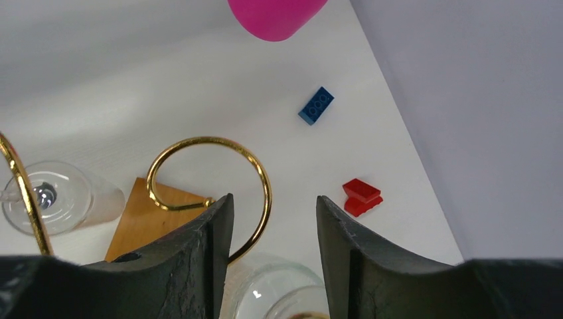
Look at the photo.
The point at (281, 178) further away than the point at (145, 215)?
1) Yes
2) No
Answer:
1
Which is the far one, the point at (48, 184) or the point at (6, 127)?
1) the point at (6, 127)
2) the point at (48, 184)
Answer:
1
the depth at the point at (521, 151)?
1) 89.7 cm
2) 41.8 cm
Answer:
2
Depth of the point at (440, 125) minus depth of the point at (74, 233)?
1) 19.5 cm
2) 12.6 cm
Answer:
2
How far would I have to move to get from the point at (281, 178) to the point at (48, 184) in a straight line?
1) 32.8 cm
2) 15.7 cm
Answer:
1
